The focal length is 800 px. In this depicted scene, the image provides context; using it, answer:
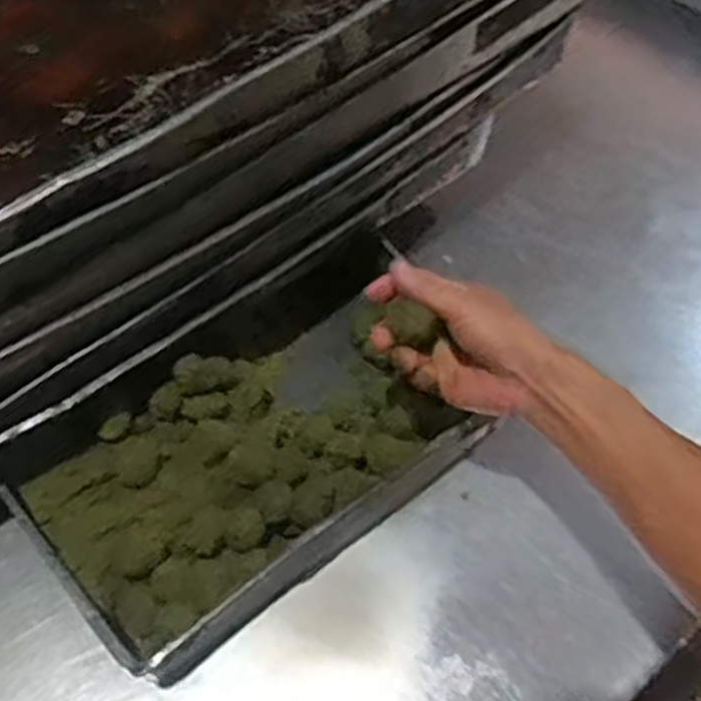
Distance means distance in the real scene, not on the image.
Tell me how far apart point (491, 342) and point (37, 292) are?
297 mm

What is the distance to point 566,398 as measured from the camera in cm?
51.1

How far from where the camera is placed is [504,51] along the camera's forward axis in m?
0.623

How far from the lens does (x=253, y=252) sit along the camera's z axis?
1.980ft

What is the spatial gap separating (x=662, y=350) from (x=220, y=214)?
1.395 ft

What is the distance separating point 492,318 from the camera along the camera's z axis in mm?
527

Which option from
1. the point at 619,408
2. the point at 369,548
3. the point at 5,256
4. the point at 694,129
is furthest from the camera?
the point at 694,129

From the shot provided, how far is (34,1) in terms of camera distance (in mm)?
576

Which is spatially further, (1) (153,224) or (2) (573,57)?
(2) (573,57)

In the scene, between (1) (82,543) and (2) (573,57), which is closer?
(1) (82,543)

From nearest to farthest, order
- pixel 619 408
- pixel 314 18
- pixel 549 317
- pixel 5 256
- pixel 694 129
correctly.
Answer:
pixel 5 256, pixel 619 408, pixel 314 18, pixel 549 317, pixel 694 129

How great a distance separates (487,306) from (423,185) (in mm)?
214

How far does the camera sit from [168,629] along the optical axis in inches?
21.43

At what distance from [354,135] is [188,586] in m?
0.341

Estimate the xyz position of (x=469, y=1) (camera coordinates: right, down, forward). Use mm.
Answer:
(84, -245, 550)

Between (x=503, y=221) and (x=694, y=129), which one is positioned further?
(x=694, y=129)

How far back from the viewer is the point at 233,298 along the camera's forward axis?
2.021 ft

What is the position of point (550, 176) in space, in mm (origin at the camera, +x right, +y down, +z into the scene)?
(210, -185, 846)

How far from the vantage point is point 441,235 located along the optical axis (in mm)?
797

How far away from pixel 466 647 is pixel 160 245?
364 millimetres

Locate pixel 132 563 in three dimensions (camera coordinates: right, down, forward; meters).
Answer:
(-0.157, 0.152, 0.577)

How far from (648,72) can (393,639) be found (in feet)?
2.385

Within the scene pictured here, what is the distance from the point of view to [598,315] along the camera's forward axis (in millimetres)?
755
